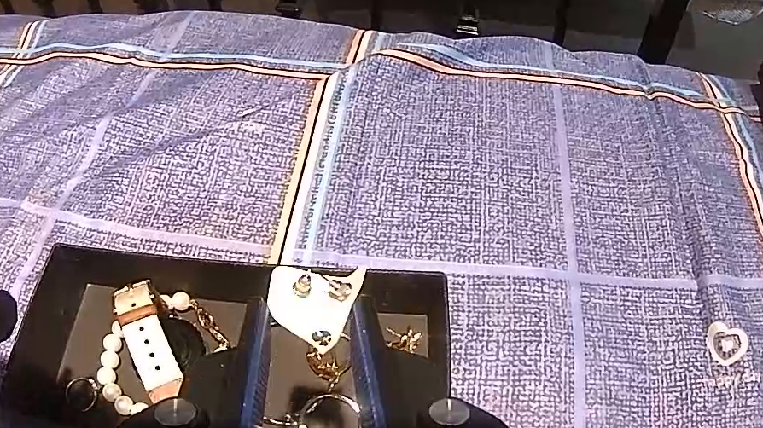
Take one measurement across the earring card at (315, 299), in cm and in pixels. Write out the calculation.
Physical size ≈ 2.0 cm
Opposite edges: (315, 349), (316, 273)
Size in the image = √((316 − 315)² + (349 − 273)²) = 76 px
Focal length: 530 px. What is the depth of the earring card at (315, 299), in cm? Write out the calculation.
Depth = focal length × physical size ÷ size in the image = 530 × 2.0 ÷ 76 = 13.9 cm
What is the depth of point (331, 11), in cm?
110.0
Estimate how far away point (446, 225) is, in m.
0.287
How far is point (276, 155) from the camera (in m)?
0.327
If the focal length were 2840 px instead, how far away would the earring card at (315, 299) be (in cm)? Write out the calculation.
Depth = focal length × physical size ÷ size in the image = 2840 × 2.0 ÷ 76 = 74.7 cm
